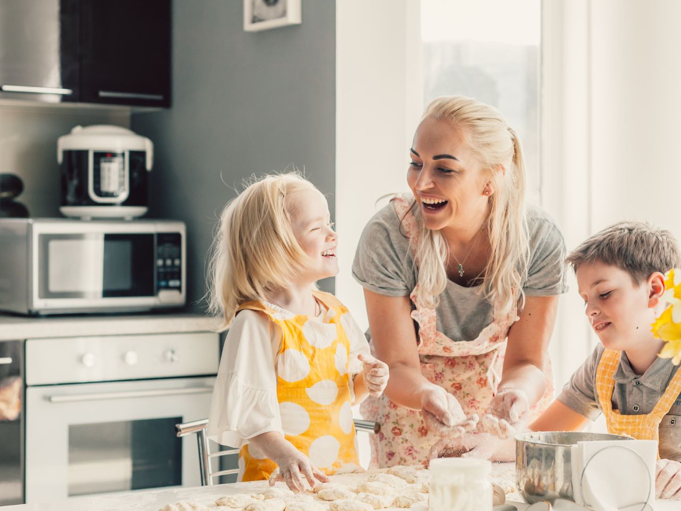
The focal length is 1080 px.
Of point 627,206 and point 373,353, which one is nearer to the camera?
point 373,353

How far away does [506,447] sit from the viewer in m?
1.99

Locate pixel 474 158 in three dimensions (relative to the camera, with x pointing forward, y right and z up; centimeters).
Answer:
(203, 25, 18)

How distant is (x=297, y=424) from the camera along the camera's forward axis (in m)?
1.92

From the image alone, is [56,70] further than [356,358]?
Yes

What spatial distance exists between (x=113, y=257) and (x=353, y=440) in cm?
154

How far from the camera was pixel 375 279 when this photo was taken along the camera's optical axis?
209 cm

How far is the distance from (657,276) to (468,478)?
67 cm

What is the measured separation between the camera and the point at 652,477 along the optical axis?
133 cm

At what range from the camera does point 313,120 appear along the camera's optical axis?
296 centimetres

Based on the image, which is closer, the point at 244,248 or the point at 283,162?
the point at 244,248

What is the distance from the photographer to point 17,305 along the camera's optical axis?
328cm

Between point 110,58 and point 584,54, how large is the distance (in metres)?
1.52

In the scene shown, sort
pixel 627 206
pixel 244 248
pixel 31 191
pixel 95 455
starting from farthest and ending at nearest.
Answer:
pixel 31 191
pixel 95 455
pixel 627 206
pixel 244 248

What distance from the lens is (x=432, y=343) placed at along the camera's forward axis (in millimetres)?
2139

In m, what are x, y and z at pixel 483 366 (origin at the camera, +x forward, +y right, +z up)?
(2.17, 0.29, -0.22)

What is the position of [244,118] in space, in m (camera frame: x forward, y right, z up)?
(3.25, -0.29, 0.41)

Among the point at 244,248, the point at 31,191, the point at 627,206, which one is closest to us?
the point at 244,248

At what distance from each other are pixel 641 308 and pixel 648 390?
5.3 inches

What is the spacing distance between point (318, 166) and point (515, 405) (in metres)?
1.39

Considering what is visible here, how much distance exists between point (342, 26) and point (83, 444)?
1380 mm

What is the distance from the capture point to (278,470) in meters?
1.64

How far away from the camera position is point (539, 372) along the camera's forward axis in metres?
2.03
